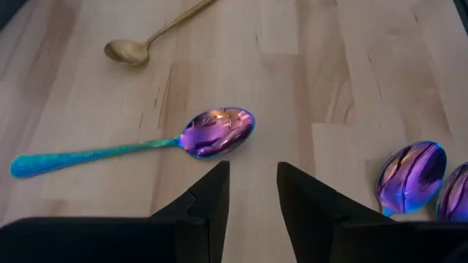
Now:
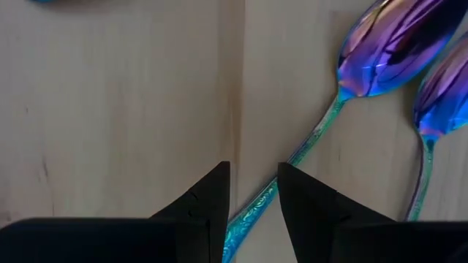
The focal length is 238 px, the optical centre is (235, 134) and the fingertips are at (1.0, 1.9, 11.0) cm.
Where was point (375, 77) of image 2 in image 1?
[405, 200]
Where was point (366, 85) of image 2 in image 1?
[401, 206]
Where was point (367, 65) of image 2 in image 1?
[398, 193]
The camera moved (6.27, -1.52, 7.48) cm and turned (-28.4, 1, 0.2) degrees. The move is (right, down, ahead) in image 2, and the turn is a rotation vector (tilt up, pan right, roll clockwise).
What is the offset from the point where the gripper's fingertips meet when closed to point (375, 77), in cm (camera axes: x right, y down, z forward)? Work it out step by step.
Same point in image 1: (405, 200)
Lens distortion: small, but the parallax is too slight for a reliable depth
Depth by eye ≈ 11.6 cm
Right of the camera = (x − centre x) × depth ÷ focal length = (375 − 235) × 11.6 ÷ 238 = 6.8 cm
Down from the camera = (y − centre y) × depth ÷ focal length = (77 − 134) × 11.6 ÷ 238 = -2.8 cm
Offset = (right, down, depth) − fingertips = (6.8, -2.8, 11.6) − (1.0, 1.9, 11.0) = (5.8, -4.7, 0.6) cm
Would the fingertips close on that exact spot? no
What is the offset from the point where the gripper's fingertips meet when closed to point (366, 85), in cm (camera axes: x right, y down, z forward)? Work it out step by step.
Same point in image 1: (401, 206)
Lens distortion: small
With the camera's turn undone = (401, 206) rotated by (28.4, -1, -0.2) degrees = (391, 85)
Disparity in x = 391 − 366 = 25 px
Pixels from centre = 391 − 235 = 156 px
Depth = (focal length × move right − pixels from centre × move ahead) ÷ disparity = (238 × 6.27 − 156 × 7.48) ÷ 25 = (1492.26 − 1166.88) ÷ 25 = 325.38 ÷ 25 = 13.0 cm
Right of the camera = (x − centre x) × depth ÷ focal length = (366 − 235) × 13.0 ÷ 238 = 7.2 cm
Down from the camera = (y − centre y) × depth ÷ focal length = (85 − 134) × 13.0 ÷ 238 = -2.7 cm
Offset = (right, down, depth) − fingertips = (7.2, -2.7, 13.0) − (1.0, 1.9, 11.0) = (6.2, -4.6, 2.0) cm
Would the fingertips close on that exact spot? no
